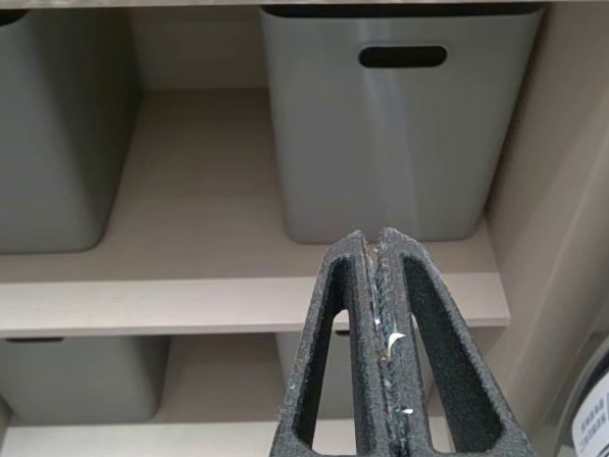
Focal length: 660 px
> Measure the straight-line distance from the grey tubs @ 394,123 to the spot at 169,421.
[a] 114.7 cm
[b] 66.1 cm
b
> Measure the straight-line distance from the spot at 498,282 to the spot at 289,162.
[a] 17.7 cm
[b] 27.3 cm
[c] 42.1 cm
b
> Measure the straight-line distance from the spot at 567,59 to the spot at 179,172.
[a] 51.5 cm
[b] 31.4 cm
a
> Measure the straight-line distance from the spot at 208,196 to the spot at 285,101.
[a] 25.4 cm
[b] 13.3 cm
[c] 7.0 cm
a
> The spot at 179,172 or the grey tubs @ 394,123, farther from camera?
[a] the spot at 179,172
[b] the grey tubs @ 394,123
a
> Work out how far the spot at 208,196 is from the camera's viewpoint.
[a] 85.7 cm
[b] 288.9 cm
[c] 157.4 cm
a
